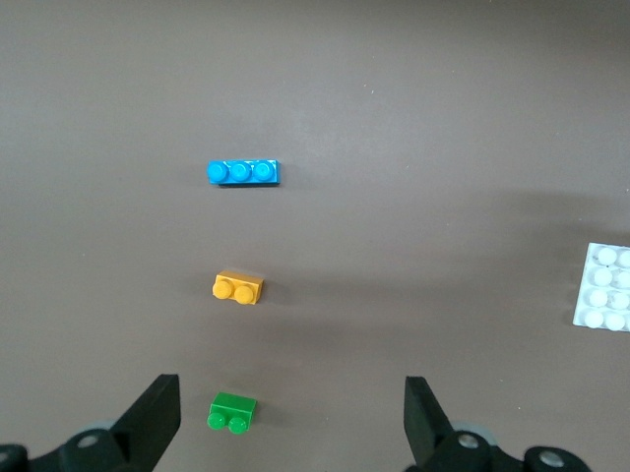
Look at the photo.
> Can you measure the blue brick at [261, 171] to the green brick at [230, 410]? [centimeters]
About 35.4 cm.
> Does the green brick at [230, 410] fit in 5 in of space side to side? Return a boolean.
True
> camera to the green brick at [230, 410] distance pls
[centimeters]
About 56.6 cm.
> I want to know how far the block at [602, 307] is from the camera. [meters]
About 0.562 m.
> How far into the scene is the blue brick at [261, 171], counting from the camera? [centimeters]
About 51.8 cm.
